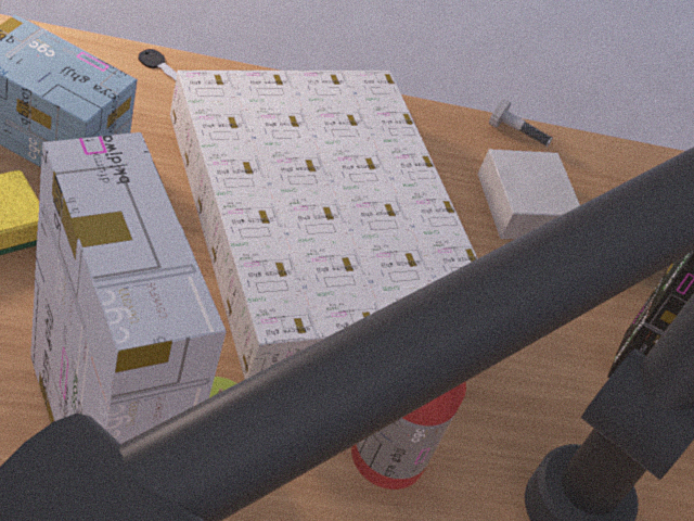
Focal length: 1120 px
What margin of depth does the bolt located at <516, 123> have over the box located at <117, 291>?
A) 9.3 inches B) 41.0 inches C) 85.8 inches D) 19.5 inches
D)
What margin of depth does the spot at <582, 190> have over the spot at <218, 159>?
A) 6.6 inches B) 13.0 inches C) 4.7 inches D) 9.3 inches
A)
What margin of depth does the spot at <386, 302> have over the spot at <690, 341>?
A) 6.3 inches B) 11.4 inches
A)
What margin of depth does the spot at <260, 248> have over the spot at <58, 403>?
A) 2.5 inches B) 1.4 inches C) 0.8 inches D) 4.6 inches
D)
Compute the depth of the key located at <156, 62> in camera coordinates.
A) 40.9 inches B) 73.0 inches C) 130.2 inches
A)
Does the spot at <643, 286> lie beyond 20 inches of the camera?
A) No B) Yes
B)
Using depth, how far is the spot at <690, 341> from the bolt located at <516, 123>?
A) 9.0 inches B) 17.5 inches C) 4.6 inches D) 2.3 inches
B)
